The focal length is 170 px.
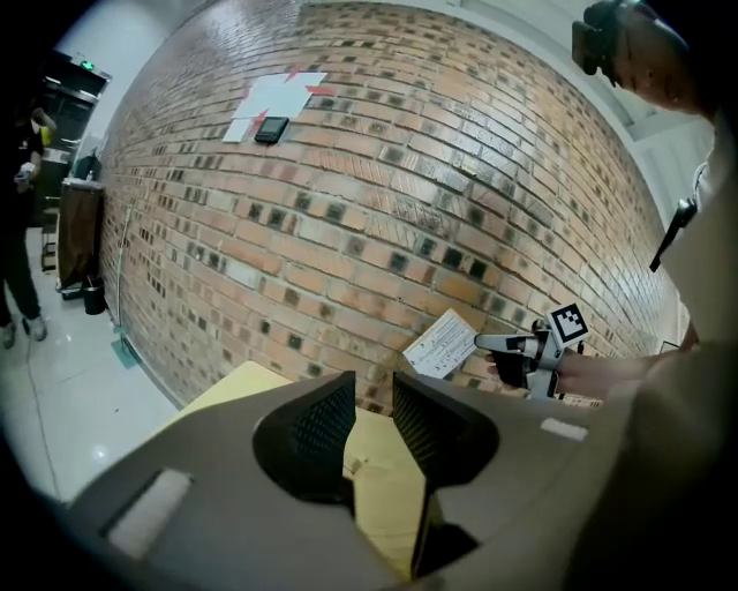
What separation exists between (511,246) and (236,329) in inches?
32.75

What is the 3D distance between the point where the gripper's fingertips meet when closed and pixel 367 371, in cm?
38.2

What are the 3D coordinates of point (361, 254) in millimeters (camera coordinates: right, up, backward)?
(-21, 90, -406)

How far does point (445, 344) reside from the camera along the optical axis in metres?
0.318

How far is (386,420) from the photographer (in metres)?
0.461

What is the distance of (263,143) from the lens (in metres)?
0.366

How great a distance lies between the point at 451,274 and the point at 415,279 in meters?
0.090

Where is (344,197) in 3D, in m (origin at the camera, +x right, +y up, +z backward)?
(-0.063, 0.227, -0.386)

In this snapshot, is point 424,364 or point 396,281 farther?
point 396,281

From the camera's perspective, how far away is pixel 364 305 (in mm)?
425

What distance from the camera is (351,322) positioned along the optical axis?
43.4cm

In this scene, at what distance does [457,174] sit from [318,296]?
46.5cm

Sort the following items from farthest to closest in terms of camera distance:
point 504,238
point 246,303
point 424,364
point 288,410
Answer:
point 246,303
point 504,238
point 424,364
point 288,410

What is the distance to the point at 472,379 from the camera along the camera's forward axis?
44.1 cm

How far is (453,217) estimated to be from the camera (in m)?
0.377

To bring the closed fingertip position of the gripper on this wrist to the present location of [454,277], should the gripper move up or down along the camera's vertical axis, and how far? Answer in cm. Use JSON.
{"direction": "up", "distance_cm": 8.9}

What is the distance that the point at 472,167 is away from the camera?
0.350 meters

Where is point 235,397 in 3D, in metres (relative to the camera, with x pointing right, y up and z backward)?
(-0.335, -0.264, -0.330)

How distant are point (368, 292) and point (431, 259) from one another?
17.3 centimetres

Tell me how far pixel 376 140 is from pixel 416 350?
509mm

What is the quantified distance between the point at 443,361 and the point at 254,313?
0.507 m

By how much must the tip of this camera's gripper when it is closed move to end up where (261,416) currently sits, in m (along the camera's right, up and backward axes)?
(-0.046, 0.010, 0.063)

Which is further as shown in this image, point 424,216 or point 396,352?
point 396,352

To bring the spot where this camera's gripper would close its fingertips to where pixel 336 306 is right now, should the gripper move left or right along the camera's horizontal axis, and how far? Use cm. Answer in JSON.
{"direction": "left", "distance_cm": 9.4}

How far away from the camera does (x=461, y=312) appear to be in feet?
1.353

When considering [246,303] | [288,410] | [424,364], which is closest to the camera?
[288,410]

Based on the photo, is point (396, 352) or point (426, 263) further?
point (396, 352)
